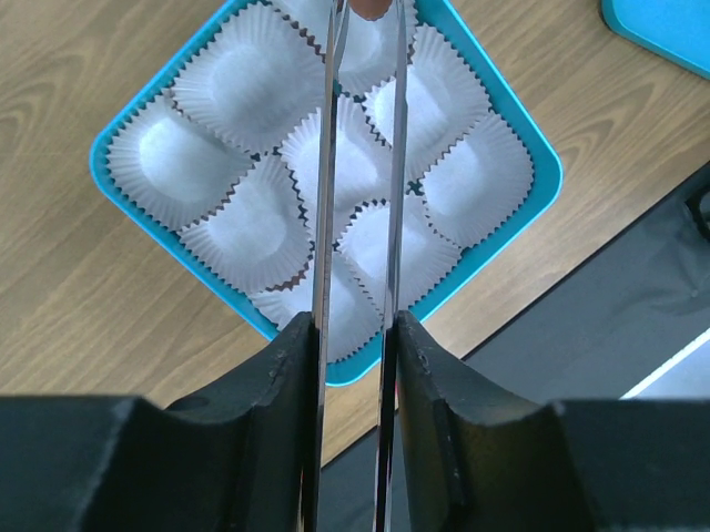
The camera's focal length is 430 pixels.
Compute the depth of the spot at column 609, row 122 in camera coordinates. 29.5 cm
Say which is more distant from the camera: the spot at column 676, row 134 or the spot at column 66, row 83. the spot at column 676, row 134
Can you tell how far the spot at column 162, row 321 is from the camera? 28.4 cm
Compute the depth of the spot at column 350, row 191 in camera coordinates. 26.2 cm
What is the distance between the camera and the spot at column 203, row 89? 23.6 cm
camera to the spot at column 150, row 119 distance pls 22.8 cm
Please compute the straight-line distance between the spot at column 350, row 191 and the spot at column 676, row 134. 23.9 cm
